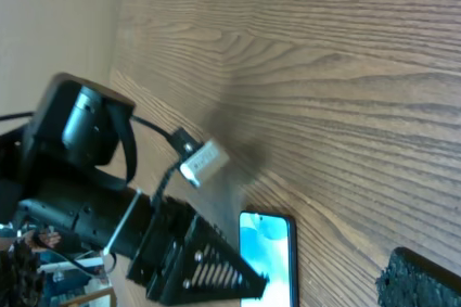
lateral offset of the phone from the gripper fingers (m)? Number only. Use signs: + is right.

+0.044

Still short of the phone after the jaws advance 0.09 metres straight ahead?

Yes.

